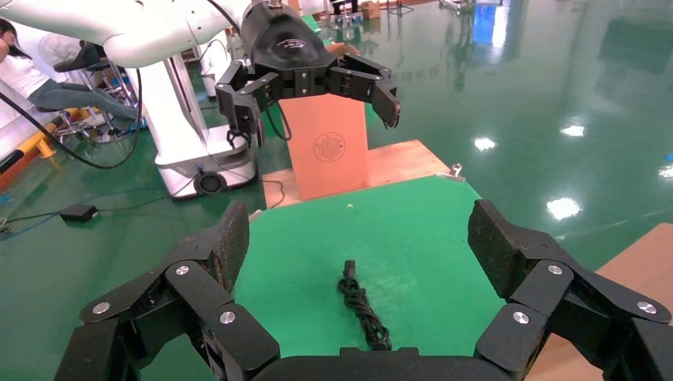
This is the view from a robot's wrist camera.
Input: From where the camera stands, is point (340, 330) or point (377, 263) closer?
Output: point (340, 330)
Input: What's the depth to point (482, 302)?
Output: about 593 millimeters
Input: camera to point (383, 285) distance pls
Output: about 639 millimeters
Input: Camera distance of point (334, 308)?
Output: about 605 millimeters
